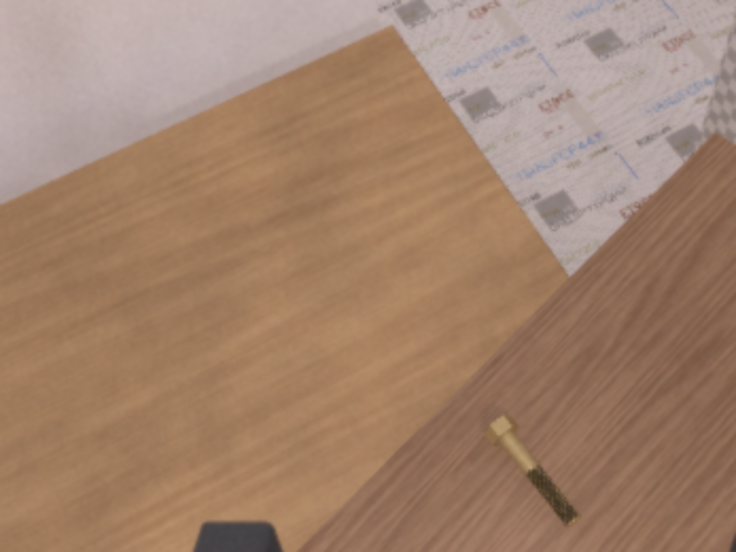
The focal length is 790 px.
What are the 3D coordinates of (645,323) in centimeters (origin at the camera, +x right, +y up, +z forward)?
(16.2, -2.7, 44.2)

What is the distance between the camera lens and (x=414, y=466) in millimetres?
427

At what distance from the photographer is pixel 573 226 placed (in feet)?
4.758

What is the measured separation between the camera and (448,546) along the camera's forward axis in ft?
1.318

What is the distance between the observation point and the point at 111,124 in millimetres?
641

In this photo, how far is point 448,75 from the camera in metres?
1.682

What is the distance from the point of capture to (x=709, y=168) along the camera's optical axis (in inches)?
19.08

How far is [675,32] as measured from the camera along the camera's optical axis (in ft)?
5.351

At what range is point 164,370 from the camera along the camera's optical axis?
0.487m
